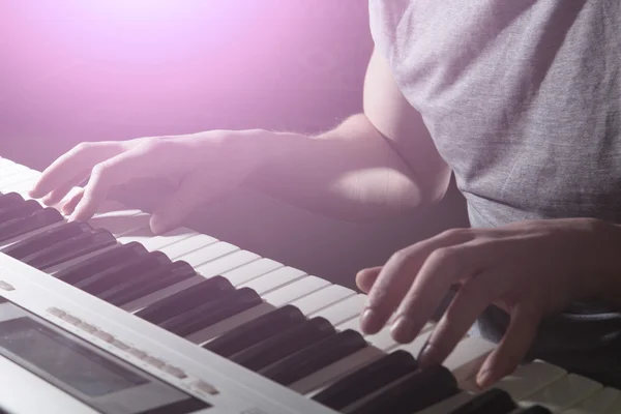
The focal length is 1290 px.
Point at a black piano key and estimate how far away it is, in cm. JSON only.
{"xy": [315, 357], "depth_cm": 92.2}
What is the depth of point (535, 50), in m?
1.214
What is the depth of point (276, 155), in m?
1.303
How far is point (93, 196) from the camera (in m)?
1.180
